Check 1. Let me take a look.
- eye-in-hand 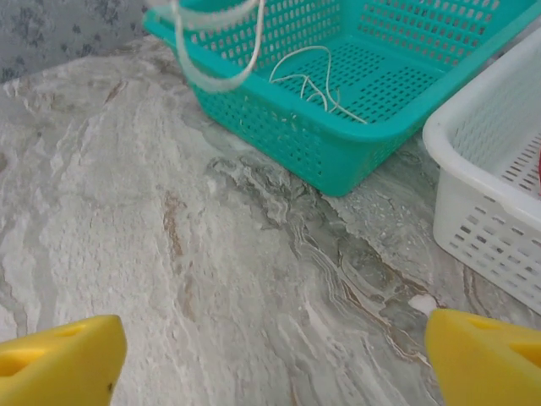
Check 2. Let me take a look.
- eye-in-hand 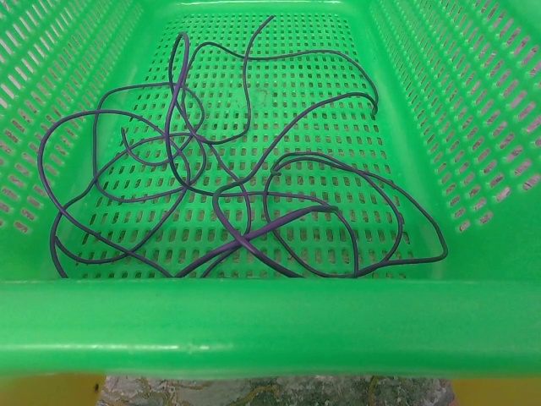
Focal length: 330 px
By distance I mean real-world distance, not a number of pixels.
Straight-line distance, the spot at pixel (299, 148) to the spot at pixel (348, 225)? 6 centimetres.
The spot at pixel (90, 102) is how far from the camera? 22 centimetres.
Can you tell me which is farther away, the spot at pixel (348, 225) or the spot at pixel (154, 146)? The spot at pixel (154, 146).
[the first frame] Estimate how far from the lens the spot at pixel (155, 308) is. 23 centimetres.
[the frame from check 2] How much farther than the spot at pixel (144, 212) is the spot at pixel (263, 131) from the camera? 4 centimetres.
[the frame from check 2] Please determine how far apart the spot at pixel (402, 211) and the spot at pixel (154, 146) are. 16 centimetres.
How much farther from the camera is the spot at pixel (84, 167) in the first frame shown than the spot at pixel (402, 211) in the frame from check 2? 14 centimetres.
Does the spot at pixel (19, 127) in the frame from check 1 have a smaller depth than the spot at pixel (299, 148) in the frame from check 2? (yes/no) No.
